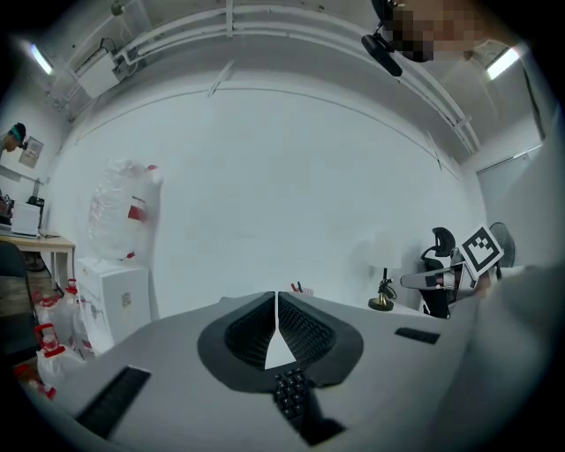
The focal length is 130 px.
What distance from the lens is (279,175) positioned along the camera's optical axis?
0.671 m

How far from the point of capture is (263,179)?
65.9cm

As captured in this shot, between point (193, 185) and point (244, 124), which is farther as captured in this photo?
point (244, 124)

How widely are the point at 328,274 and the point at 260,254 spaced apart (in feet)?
1.147

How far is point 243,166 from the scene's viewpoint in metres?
0.659

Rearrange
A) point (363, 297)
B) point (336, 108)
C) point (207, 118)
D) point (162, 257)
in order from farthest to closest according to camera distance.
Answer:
point (336, 108)
point (207, 118)
point (363, 297)
point (162, 257)

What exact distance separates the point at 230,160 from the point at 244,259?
529 millimetres

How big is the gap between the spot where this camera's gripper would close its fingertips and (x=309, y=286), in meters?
0.565

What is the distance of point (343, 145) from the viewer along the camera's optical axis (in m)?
0.750

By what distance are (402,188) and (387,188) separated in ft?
0.562

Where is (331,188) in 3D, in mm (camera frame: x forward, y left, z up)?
(692, -276, 201)

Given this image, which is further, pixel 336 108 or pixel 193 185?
pixel 336 108

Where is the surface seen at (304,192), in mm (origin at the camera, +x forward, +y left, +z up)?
(671, -118, 167)

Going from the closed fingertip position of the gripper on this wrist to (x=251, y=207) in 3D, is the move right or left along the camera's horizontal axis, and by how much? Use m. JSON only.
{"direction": "left", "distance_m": 0.154}

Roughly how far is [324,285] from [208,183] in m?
0.788

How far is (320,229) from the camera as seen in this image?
65.2cm

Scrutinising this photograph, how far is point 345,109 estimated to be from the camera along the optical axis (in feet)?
2.690

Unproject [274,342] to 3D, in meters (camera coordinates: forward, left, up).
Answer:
(0.420, 0.024, -0.462)

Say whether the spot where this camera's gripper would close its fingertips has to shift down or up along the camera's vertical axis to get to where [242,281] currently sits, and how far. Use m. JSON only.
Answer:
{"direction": "down", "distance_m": 0.207}

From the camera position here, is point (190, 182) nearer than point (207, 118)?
Yes

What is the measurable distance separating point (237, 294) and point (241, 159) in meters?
0.688

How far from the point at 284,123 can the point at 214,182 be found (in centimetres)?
57.5

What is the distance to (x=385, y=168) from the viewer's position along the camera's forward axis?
76.9cm

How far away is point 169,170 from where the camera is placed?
2.016ft

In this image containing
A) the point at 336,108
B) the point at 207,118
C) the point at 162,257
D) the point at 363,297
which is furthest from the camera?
the point at 336,108

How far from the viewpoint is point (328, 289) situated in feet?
2.002

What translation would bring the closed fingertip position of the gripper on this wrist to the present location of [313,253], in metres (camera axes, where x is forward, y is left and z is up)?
(0.520, -0.151, -0.087)
